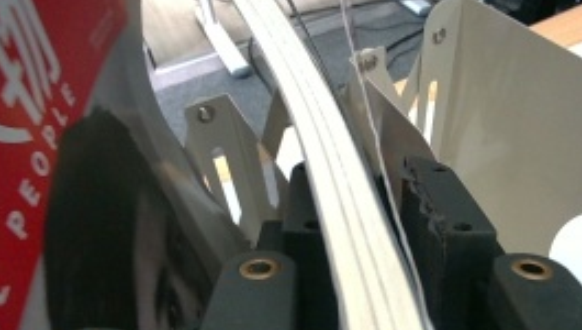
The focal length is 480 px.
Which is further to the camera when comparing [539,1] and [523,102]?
[539,1]

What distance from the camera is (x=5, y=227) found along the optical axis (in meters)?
0.106

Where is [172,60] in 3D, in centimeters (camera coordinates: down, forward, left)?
(-37.4, 181.5, 42.3)

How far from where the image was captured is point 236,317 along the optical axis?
6.5cm

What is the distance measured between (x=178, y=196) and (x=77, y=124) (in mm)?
82

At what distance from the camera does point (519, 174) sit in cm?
27.8

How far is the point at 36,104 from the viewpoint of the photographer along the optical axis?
127mm

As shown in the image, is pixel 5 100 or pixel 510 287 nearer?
pixel 510 287

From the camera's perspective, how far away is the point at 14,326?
0.332 feet

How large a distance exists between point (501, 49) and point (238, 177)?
163mm

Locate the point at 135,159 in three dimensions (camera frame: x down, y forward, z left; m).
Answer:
(-0.002, 0.189, 0.059)

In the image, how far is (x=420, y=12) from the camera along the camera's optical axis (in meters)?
1.866

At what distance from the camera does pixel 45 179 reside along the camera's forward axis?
0.125m

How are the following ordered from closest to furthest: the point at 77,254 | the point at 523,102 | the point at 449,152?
the point at 77,254 < the point at 523,102 < the point at 449,152

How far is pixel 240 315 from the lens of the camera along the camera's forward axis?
0.213 ft

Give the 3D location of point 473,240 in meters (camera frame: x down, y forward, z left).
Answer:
(0.013, 0.078, -0.031)

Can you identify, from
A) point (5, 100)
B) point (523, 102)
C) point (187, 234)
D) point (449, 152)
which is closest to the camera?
point (5, 100)

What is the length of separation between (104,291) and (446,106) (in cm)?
25.2

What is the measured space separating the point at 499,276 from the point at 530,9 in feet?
5.959

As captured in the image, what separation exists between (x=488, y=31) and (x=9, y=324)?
0.254 meters

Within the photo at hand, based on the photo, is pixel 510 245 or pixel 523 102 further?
pixel 510 245

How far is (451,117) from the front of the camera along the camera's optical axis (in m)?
0.321

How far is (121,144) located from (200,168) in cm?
9.0
